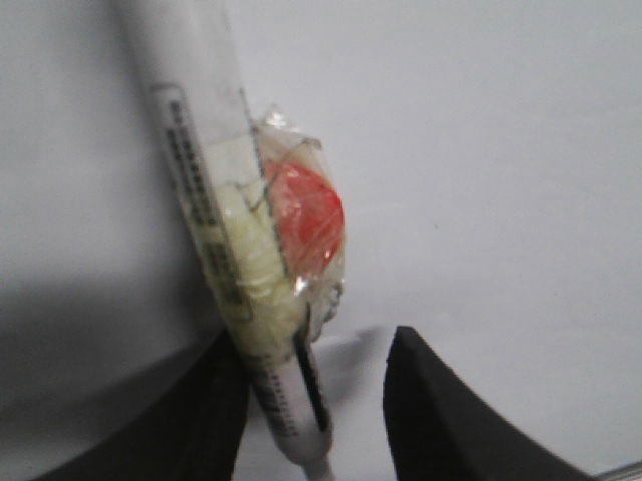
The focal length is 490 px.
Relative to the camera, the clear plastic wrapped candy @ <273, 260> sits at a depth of 8.6 cm.
